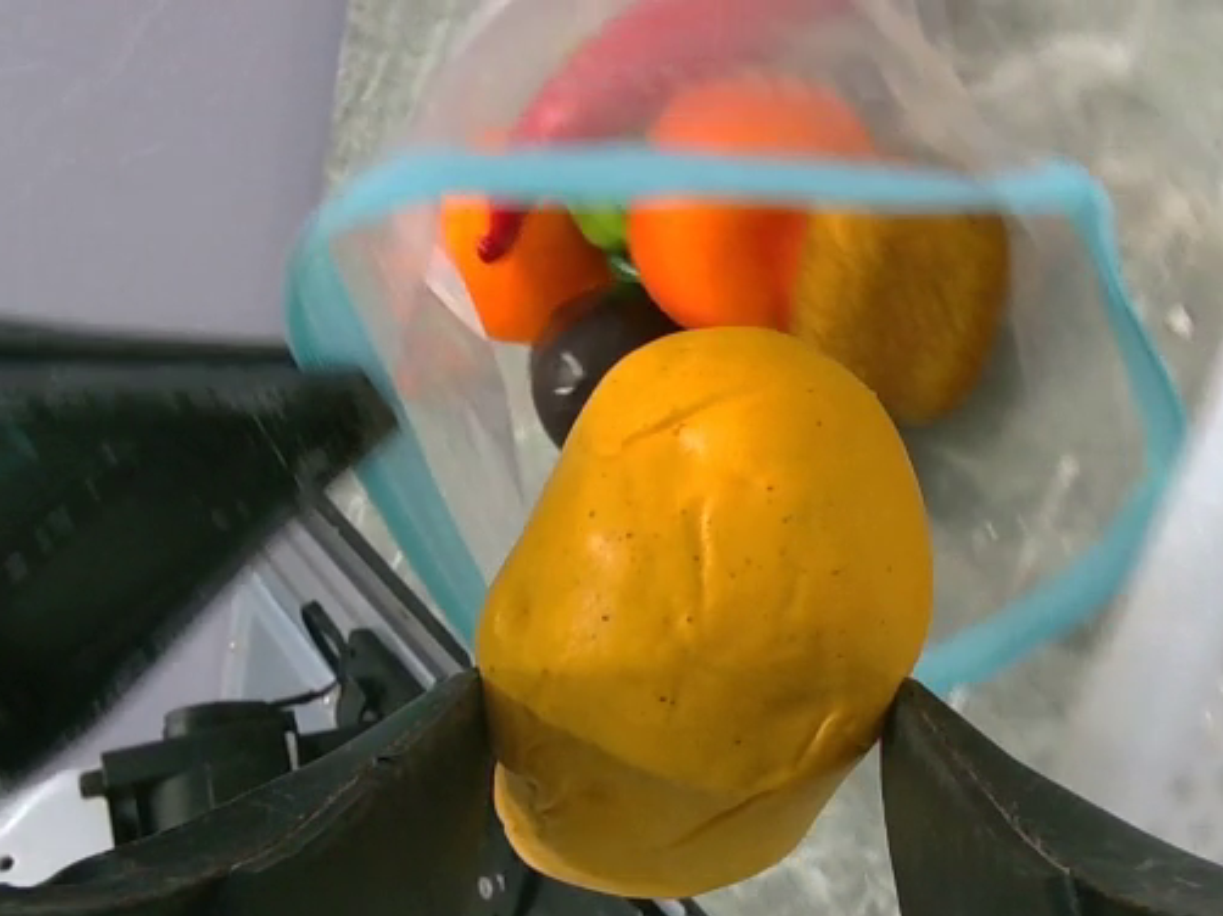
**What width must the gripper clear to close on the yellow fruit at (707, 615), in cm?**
5.6 centimeters

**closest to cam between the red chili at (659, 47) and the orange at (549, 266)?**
the red chili

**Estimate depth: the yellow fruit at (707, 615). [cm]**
12.1 centimeters

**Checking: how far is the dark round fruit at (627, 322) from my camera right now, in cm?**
29.6 centimeters

